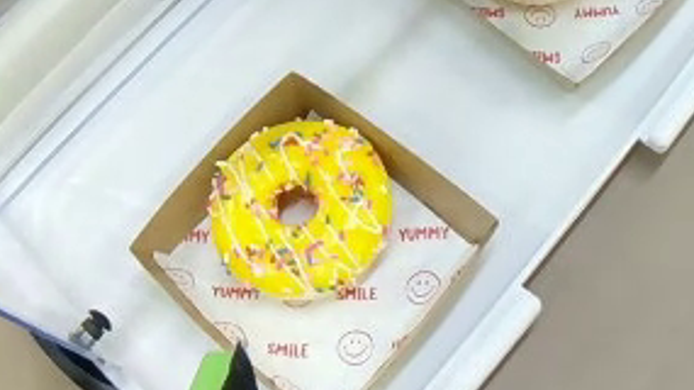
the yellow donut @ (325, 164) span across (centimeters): 9.0
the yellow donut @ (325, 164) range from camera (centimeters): 43.3
